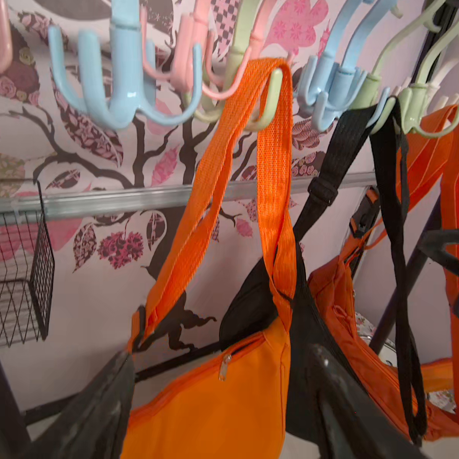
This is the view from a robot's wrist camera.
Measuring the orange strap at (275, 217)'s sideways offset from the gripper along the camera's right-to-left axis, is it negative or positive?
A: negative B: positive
A: negative
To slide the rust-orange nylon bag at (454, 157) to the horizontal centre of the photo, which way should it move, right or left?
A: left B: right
A: left
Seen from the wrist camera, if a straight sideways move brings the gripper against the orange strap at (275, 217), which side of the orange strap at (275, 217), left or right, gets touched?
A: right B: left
B: left
